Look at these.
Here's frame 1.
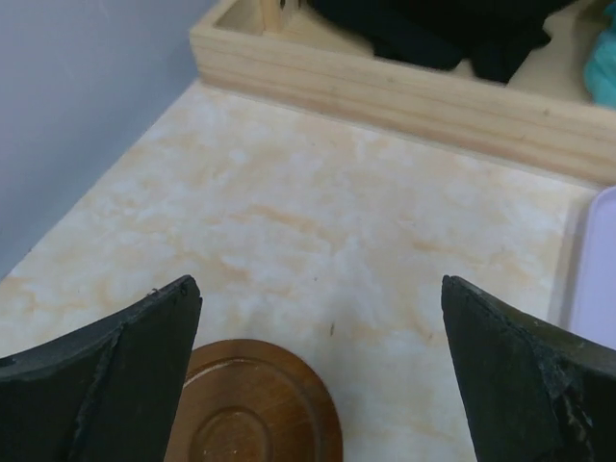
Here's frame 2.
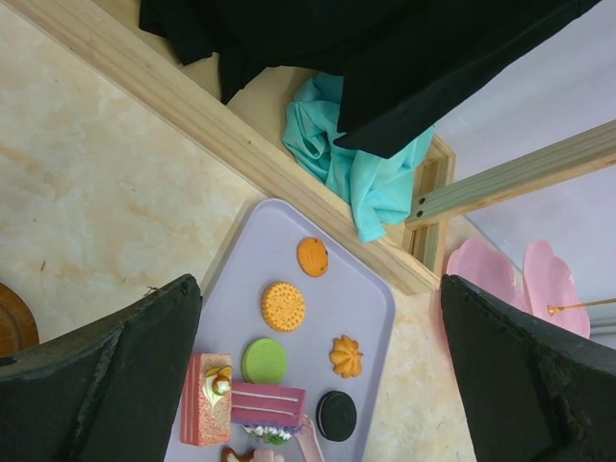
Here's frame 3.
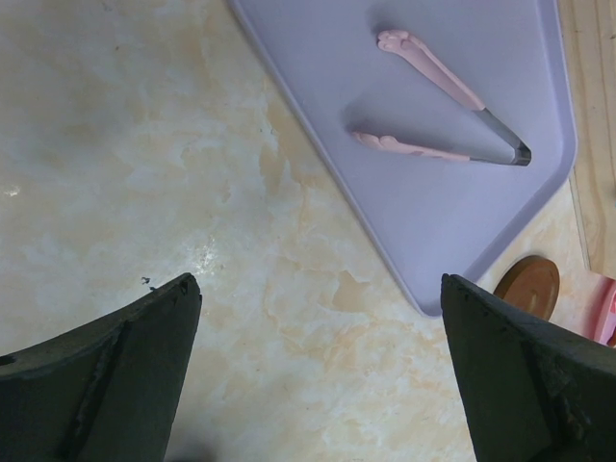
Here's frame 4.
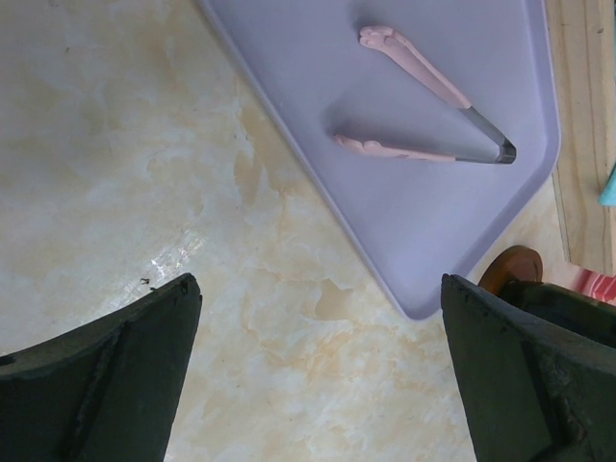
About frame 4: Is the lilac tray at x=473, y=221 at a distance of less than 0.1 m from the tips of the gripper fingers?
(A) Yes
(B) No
(B)
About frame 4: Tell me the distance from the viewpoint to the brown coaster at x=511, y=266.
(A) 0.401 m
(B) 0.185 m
(A)
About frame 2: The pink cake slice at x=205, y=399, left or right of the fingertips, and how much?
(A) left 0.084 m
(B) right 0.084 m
(A)
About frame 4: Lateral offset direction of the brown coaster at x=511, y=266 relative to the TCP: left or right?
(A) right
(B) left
(A)
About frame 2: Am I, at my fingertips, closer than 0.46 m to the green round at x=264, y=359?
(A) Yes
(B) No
(A)
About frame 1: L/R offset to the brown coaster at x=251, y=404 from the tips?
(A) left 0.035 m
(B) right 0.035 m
(A)
